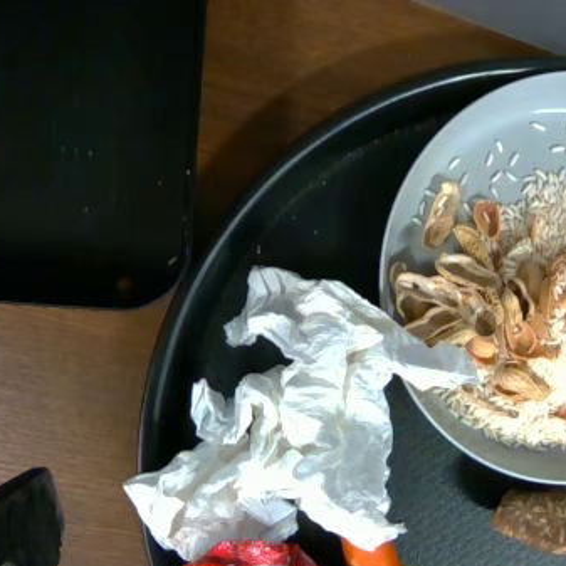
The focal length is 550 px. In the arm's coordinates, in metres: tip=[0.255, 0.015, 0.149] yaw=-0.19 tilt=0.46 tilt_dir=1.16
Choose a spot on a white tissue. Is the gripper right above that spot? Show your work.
White tissue: at (291, 450)
Spot straight below the gripper: (293, 386)
Offset right in the picture ≈ 0.000 m
Offset up in the picture ≈ -0.026 m
Picture right, in the arm's axes = (cos(yaw), sin(yaw)) = (cos(-0.19), sin(-0.19)) = (0.982, -0.189)
Picture up, in the arm's axes = (-sin(yaw), cos(yaw)) = (0.189, 0.982)
Move = offset right · picture right + offset up · picture up = 0.000 · (0.982, -0.189) + (-0.026) · (0.189, 0.982) = (-0.005, -0.026) m
New position = tip + move = (0.255, 0.015) + (-0.005, -0.026) = (0.250, -0.011) m
Length of the move = √((-0.005)² + (-0.026)²) = 0.026 m
Lined up (within 0.02 m)? 0.026 ≥ 0.02, so no
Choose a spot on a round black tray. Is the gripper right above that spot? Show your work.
Round black tray: at (306, 220)
Spot straight below the gripper: (293, 386)
Offset right in the picture ≈ 0.008 m
Offset up in the picture ≈ 0.070 m
Picture right, in the arm's axes = (cos(yaw), sin(yaw)) = (cos(-0.19), sin(-0.19)) = (0.982, -0.189)
Picture up, in the arm's axes = (-sin(yaw), cos(yaw)) = (0.189, 0.982)
Move = offset right · picture right + offset up · picture up = 0.008 · (0.982, -0.189) + 0.070 · (0.189, 0.982) = (0.021, 0.067) m
New position = tip + move = (0.255, 0.015) + (0.021, 0.067) = (0.276, 0.082) m
Length of the move = √(0.021² + 0.067²) = 0.070 m
Lined up (within 0.02 m)? 0.070 ≥ 0.02, so no
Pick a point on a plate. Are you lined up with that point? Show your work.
Plate: at (516, 135)
Spot straight below the gripper: (293, 386)
Offset right in the picture ≈ 0.106 m
Offset up in the picture ≈ 0.113 m
Picture right, in the arm's axes = (cos(yaw), sin(yaw)) = (cos(-0.19), sin(-0.19)) = (0.982, -0.189)
Picture up, in the arm's axes = (-sin(yaw), cos(yaw)) = (0.189, 0.982)
Move = offset right · picture right + offset up · picture up = 0.106 · (0.982, -0.189) + 0.113 · (0.189, 0.982) = (0.125, 0.091) m
New position = tip + move = (0.255, 0.015) + (0.125, 0.091) = (0.380, 0.106) m
Length of the move = √(0.125² + 0.091²) = 0.155 m
Lined up (within 0.02 m)? 0.155 ≥ 0.02, so no
